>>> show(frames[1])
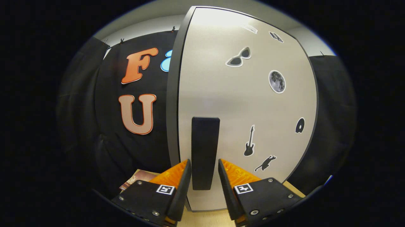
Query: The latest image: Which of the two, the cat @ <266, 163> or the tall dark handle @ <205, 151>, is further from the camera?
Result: cat
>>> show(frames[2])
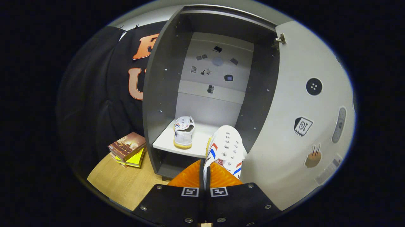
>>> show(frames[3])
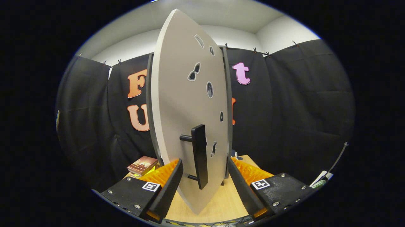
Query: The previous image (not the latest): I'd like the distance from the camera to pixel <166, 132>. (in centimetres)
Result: 40
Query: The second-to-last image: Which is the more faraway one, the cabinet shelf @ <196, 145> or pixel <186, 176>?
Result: cabinet shelf @ <196, 145>
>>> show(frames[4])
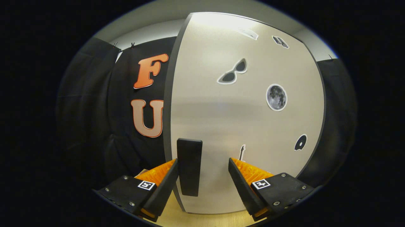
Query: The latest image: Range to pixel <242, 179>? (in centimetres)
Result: 8
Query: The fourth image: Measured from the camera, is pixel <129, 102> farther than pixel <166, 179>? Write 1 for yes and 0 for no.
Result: 1
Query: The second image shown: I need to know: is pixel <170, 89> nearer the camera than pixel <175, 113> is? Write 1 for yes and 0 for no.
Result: 1
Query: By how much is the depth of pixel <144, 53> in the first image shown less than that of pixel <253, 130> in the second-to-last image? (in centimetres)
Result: 64
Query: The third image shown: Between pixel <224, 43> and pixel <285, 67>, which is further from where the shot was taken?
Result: pixel <224, 43>
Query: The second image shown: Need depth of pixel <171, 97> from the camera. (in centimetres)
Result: 44
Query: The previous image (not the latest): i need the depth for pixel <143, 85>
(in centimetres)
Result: 78
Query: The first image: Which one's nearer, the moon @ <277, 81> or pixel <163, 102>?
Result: moon @ <277, 81>
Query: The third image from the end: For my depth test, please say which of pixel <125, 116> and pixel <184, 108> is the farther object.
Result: pixel <125, 116>
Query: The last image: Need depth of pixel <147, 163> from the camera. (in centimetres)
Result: 64
